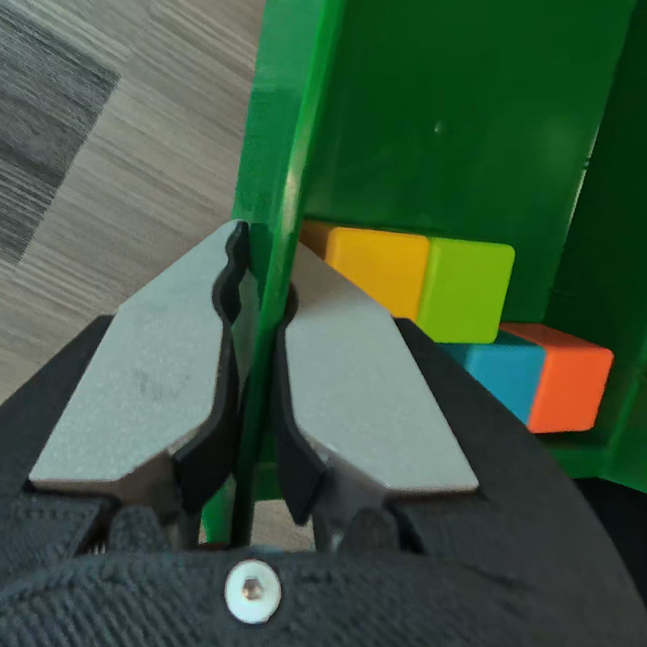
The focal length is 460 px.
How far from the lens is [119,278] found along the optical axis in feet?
3.086

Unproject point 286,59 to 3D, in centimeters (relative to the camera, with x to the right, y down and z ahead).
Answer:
(-1.0, -6.7, 10.8)

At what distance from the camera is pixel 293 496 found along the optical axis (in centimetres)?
8.2

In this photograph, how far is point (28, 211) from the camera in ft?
2.792

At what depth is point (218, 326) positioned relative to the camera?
91 millimetres

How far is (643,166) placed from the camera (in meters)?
0.228

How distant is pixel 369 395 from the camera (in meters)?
0.082

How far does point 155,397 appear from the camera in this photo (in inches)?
2.98

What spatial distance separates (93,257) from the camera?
0.914 meters

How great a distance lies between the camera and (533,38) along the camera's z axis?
212 mm

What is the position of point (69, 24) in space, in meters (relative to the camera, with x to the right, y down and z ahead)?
(-0.521, -0.612, 0.800)

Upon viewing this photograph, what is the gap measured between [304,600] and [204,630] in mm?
11

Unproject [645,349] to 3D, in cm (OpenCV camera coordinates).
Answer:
(14.0, 0.8, 23.2)
